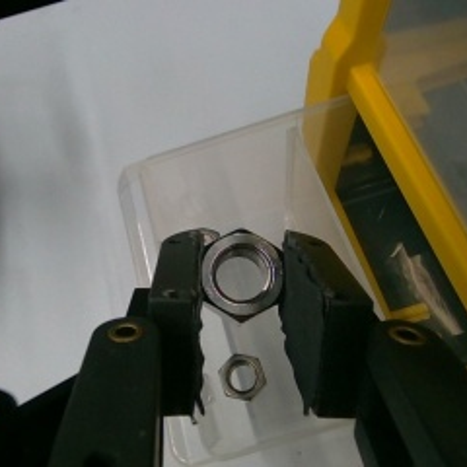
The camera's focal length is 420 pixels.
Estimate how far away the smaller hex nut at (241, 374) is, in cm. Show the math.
Actual size ≈ 2.1 cm
Endpoints: (235, 354), (249, 399)
Apparent size = √((249 - 235)² + (399 - 354)²) = 47 px
Distance = focal length · actual size / apparent size = 420 · 2.1 / 47 = 18.8 cm
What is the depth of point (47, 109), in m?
0.341
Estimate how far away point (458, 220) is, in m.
0.133
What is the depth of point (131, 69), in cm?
35.0
